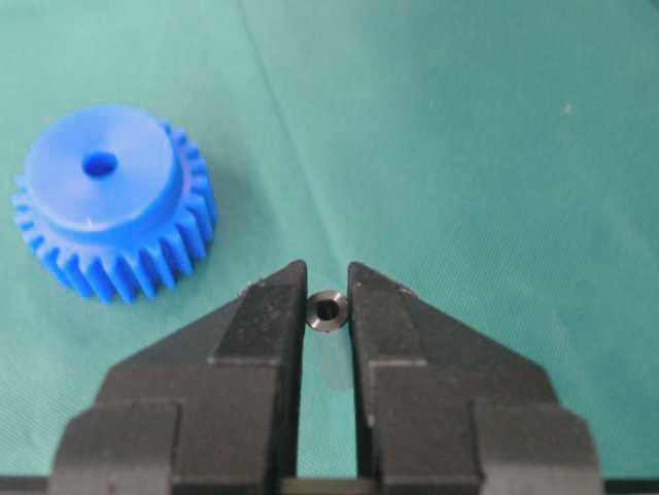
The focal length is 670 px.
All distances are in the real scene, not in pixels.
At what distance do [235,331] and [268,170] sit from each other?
0.701 ft

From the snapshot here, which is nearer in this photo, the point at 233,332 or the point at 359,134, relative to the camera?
the point at 233,332

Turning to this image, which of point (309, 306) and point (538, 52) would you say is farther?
point (538, 52)

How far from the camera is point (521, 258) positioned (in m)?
0.29

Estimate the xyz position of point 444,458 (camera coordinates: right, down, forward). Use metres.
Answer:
(0.014, 0.024, 0.079)

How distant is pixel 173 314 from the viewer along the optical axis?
0.918ft

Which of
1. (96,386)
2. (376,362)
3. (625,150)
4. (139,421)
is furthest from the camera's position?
(625,150)

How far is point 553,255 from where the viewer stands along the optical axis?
29.2 cm

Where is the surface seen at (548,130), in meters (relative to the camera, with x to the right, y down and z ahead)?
(0.108, -0.062, 0.325)

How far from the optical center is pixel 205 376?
0.299 feet

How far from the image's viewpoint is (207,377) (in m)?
0.09

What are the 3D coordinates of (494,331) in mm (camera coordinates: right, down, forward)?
(70, 30, 275)

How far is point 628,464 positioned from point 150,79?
27.8 centimetres

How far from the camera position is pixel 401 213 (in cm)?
30.2

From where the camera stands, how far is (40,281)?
0.942ft

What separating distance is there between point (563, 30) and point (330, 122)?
0.14m

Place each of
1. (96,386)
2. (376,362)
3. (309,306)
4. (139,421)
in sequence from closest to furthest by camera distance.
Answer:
(139,421), (376,362), (309,306), (96,386)

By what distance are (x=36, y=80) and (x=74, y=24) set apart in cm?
4.2

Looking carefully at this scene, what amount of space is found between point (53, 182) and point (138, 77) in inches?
4.08

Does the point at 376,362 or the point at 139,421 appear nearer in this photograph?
the point at 139,421

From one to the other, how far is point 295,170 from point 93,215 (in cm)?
9.9

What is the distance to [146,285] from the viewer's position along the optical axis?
27.5 cm

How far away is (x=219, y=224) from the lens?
30.0cm
